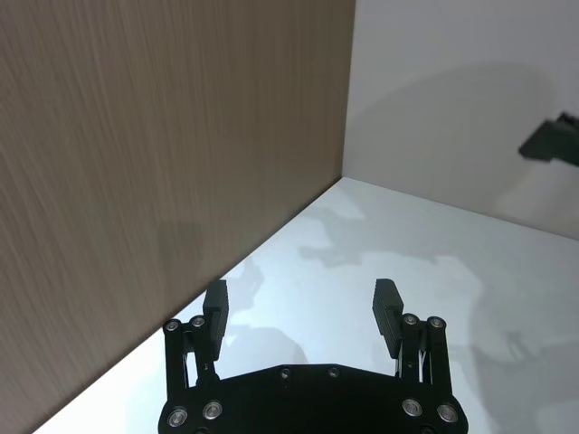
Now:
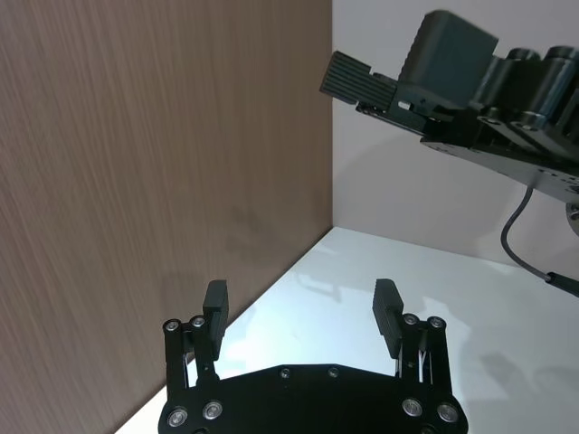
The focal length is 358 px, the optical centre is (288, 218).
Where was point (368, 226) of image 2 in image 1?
[380, 178]
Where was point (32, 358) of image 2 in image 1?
[14, 290]
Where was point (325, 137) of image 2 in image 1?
[342, 76]
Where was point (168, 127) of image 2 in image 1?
[169, 40]
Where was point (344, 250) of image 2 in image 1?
[352, 202]
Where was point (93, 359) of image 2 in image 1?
[83, 295]
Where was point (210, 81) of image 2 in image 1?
out of view
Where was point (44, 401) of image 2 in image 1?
[31, 336]
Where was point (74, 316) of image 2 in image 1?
[61, 247]
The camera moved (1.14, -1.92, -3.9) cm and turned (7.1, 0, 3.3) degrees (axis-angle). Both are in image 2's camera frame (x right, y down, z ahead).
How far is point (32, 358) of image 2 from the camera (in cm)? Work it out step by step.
Match in image 1: (14, 290)
Lens distortion: small
Corrected for the turn = (14, 290) rotated by (-7.1, 0, -3.3) degrees = (10, 354)
Parallax in x = 10 - 32 = -22 px
Pixels from centre = 10 - 288 = -278 px
Depth = (focal length * move right - pixels from centre * move ahead) / parallax = (358 * 1.14 - (-278) * (-3.9)) / (-22) = (408.12 - 1084.2) / (-22) = -676.08 / (-22) = 30.7 cm
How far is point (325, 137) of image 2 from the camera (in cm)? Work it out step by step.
Match in image 1: (342, 76)
Lens distortion: small
Corrected for the turn = (342, 76) rotated by (-7.1, 0, -3.3) degrees = (333, 122)
Parallax in y = 122 - 137 = -15 px
Pixels from centre = 122 - 218 = -96 px
Depth = (focal length * move down - pixels from centre * move ahead) / parallax = (358 * (-1.92) - (-96) * (-3.9)) / (-15) = (-687.36 - 374.4) / (-15) = -1061.76 / (-15) = 70.8 cm
